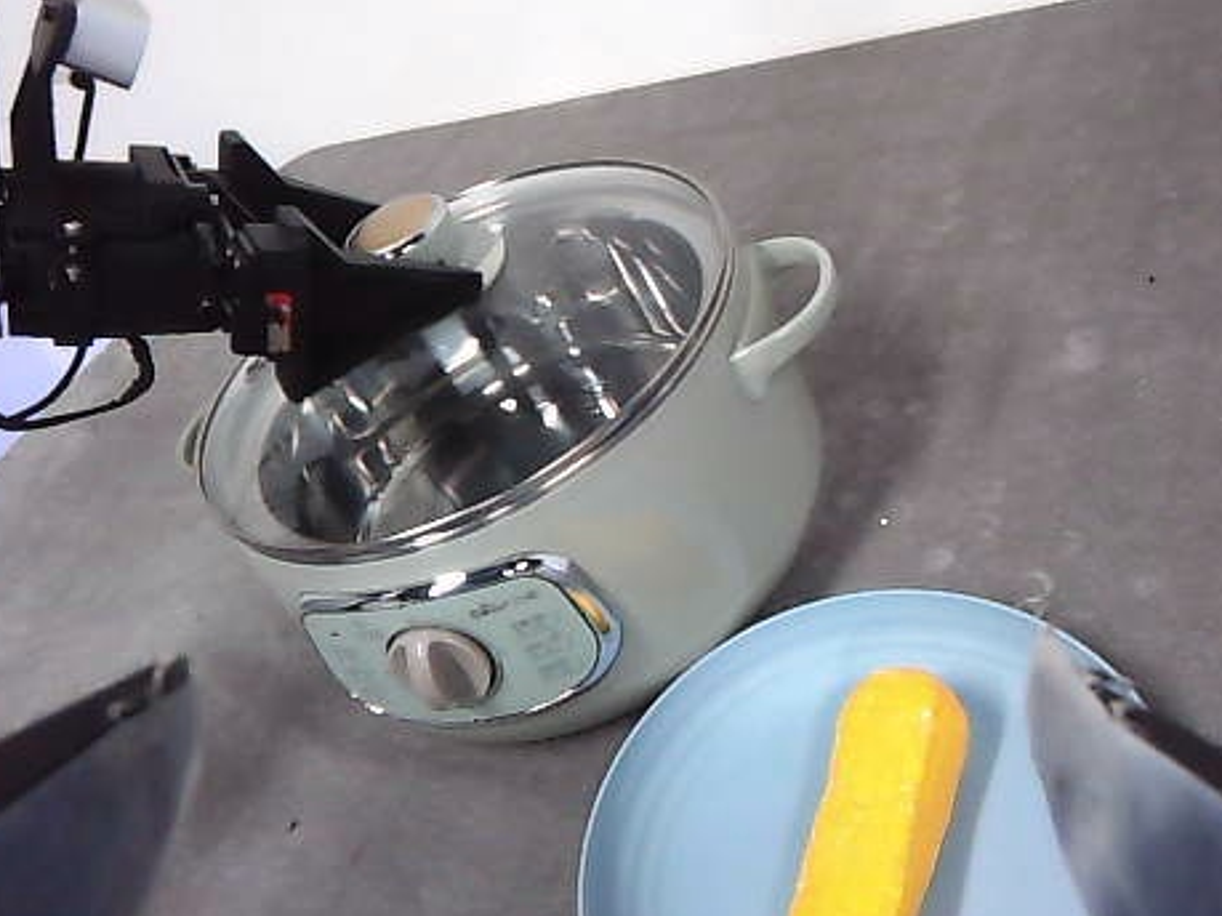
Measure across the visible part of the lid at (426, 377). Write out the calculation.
Real size ≈ 23.6 cm
Endpoints: (230, 529), (686, 178)
Apparent size = sqrt((686 - 230)^2 + (529 - 178)^2) = 575 px
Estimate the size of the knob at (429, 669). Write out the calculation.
Real size ≈ 3.9 cm
Endpoints: (392, 669), (493, 669)
Apparent size = 493 - 392 = 101 px
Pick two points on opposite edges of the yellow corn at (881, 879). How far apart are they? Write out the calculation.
Real size ≈ 3.7 cm
Endpoints: (805, 859), (926, 891)
Apparent size = sqrt((926 - 805)^2 + (891 - 859)^2) = 125 px
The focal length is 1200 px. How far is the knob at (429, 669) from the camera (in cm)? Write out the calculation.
Depth = focal length * real size / apparent size = 1200 * 3.9 / 101 = 46.3 cm
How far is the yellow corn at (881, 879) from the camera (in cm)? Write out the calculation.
Depth = focal length * real size / apparent size = 1200 * 3.7 / 125 = 35.5 cm
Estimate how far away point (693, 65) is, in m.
0.912
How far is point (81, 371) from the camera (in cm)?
97.1
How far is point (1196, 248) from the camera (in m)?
0.558
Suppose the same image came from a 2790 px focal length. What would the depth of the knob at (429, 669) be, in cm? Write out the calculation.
Depth = focal length * real size / apparent size = 2790 * 3.9 / 101 = 107.7 cm
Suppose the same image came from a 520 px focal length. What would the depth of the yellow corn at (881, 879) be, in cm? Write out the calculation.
Depth = focal length * real size / apparent size = 520 * 3.7 / 125 = 15.4 cm
